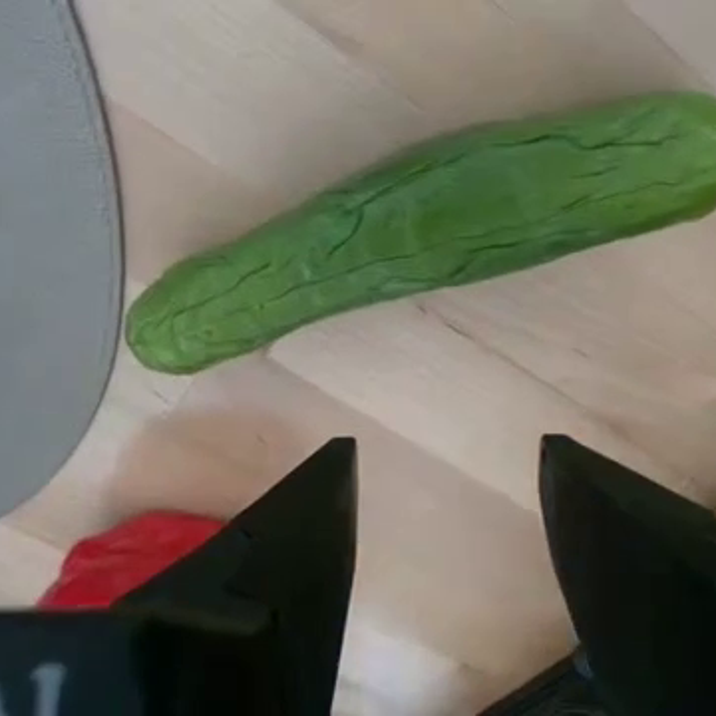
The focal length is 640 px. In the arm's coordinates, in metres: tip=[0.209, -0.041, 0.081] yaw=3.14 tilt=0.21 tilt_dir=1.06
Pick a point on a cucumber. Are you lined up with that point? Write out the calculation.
Cucumber: pixel (444, 209)
Going straight down, the gripper lands at: (454, 251)
Offset right in the image ~ -0.003 m
Offset up in the image ~ 0.026 m
Image right, in the arm's axes = (cos(yaw), sin(yaw)) = (cos(3.14), sin(3.14)) = (-1.000, 0.002)
Image up, in the arm's axes = (-sin(yaw), cos(yaw)) = (-0.002, -1.000)
Move = offset right * image right + offset up * image up = -0.003 * (-1.000, 0.002) + 0.026 * (-0.002, -1.000) = (0.003, -0.026) m
Target = tip + move = (0.209, -0.041) + (0.003, -0.026) = (0.212, -0.067) m
Distance to move = sqrt(0.003**2 + (-0.026)**2) = 0.026 m
Lined up (within 0.02 m)? 0.026 >= 0.02, so no
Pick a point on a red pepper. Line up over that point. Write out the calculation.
Red pepper: pixel (138, 561)
Going straight down, the gripper lands at: (454, 251)
Offset right in the image ~ -0.110 m
Offset up in the image ~ -0.113 m
Image right, in the arm's axes = (cos(yaw), sin(yaw)) = (cos(3.14), sin(3.14)) = (-1.000, 0.002)
Image up, in the arm's axes = (-sin(yaw), cos(yaw)) = (-0.002, -1.000)
Move = offset right * image right + offset up * image up = -0.110 * (-1.000, 0.002) + (-0.113) * (-0.002, -1.000) = (0.110, 0.113) m
Target = tip + move = (0.209, -0.041) + (0.110, 0.113) = (0.319, 0.072) m
Distance to move = sqrt(0.110**2 + 0.113**2) = 0.158 m
Already lined up (within 0.02 m)? 0.158 >= 0.02, so no
